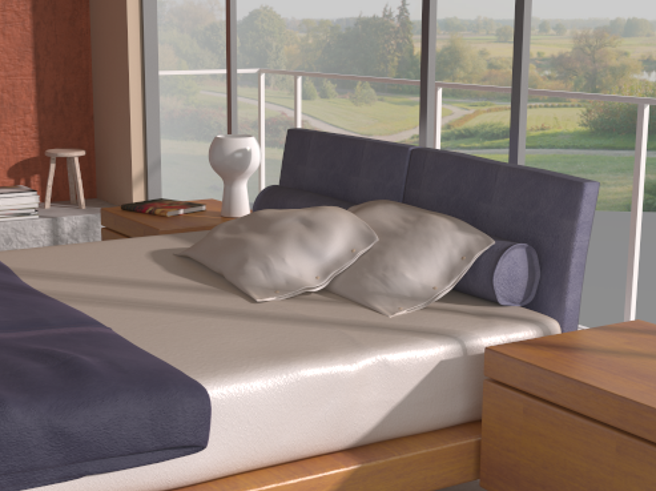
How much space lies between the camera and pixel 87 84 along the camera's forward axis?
7334 mm

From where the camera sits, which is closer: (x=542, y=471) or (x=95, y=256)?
(x=542, y=471)

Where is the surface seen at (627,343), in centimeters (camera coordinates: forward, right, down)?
(309, 78, 26)

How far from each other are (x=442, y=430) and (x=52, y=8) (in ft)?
15.8

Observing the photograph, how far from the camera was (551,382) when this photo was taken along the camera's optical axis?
9.36 feet

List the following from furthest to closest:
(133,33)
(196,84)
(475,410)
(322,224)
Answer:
(196,84) → (133,33) → (322,224) → (475,410)

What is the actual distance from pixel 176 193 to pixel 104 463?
72.5 ft

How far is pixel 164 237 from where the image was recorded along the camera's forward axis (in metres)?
4.53

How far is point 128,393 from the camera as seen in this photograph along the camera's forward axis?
263cm

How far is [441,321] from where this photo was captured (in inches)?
129

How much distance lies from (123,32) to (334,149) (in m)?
2.82

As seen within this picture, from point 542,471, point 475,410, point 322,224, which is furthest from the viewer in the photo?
point 322,224

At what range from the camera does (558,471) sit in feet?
9.39

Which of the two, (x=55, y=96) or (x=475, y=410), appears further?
(x=55, y=96)

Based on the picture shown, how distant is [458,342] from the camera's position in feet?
10.3

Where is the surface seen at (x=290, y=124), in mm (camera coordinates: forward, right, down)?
(23895, -756, -2436)

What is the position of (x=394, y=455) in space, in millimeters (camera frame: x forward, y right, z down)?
(3001, 170, 537)

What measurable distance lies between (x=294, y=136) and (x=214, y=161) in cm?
40

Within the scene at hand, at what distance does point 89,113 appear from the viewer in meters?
7.37

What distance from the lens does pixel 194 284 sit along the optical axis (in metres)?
3.73

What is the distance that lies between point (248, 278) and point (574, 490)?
126cm

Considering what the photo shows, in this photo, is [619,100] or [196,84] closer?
[619,100]

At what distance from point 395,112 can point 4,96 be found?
1694cm
